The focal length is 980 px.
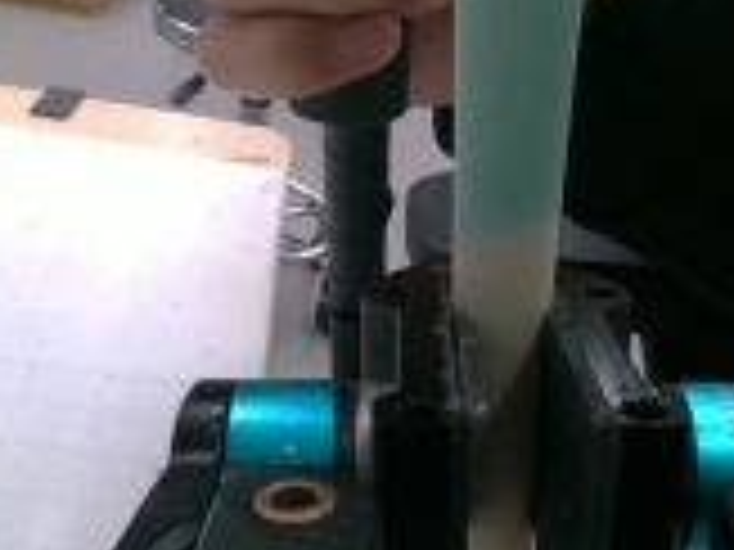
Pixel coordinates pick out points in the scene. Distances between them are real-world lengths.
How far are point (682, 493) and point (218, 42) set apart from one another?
0.417 feet

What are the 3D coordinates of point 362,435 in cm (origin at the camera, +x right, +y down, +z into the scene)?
(0.0, 1.3, 8.0)

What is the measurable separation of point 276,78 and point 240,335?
190 mm

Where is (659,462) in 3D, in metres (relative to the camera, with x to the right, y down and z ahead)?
(0.022, 0.014, 0.074)

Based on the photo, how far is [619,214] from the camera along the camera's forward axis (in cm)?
25.7

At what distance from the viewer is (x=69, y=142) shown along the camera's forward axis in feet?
1.57

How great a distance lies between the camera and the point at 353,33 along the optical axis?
17.3cm

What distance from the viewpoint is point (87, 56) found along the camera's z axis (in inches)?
94.38

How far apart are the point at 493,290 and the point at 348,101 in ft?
0.34

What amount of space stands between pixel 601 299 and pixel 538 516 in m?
0.02

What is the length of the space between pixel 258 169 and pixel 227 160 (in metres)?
0.03

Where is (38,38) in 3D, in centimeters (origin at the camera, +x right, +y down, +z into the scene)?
(-81.9, -59.0, 246.2)

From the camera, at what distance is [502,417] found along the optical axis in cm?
9.0

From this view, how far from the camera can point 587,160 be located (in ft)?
0.80

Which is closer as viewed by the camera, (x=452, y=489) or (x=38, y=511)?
(x=452, y=489)

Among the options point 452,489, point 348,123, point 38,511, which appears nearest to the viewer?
point 452,489

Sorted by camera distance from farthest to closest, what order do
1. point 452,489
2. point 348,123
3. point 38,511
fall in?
point 38,511, point 348,123, point 452,489

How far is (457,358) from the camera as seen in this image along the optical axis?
0.08 m

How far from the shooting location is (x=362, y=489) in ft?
0.24

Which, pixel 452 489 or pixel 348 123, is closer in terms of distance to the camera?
pixel 452 489

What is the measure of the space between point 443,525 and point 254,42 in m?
0.12

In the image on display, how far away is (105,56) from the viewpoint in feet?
7.94
